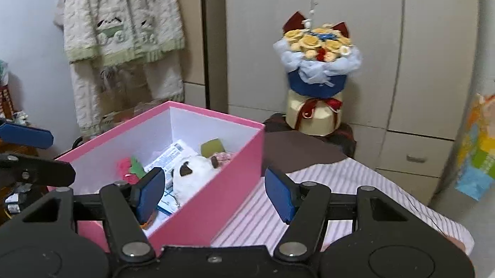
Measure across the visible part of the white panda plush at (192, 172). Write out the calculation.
Actual size ≈ 6.8 cm
Edge pixels: (172, 191), (208, 159)
Apparent size = √((208 − 172)² + (191 − 159)²) = 48 px
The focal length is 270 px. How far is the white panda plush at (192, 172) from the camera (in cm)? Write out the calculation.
Depth = focal length × actual size / apparent size = 270 × 6.8 / 48 = 38.2 cm
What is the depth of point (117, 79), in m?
1.59
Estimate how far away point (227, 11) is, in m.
1.04
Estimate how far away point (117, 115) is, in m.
1.33
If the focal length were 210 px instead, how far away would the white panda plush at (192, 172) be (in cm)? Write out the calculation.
Depth = focal length × actual size / apparent size = 210 × 6.8 / 48 = 29.8 cm
